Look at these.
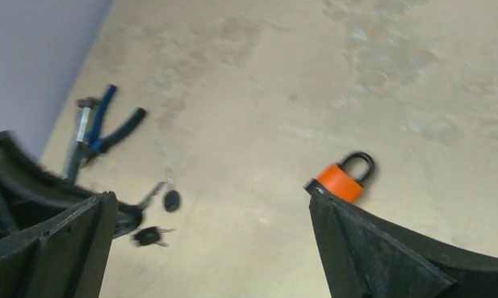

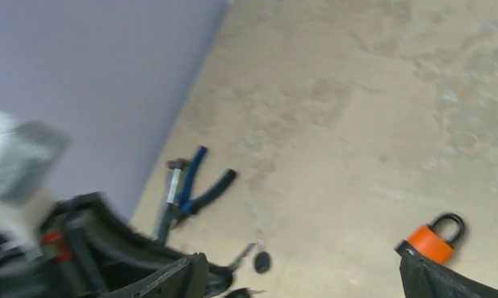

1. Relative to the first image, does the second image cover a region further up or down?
Up.
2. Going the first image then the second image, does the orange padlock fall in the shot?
Yes.
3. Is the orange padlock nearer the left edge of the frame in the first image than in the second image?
Yes.
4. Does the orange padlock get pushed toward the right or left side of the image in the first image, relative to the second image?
Left.
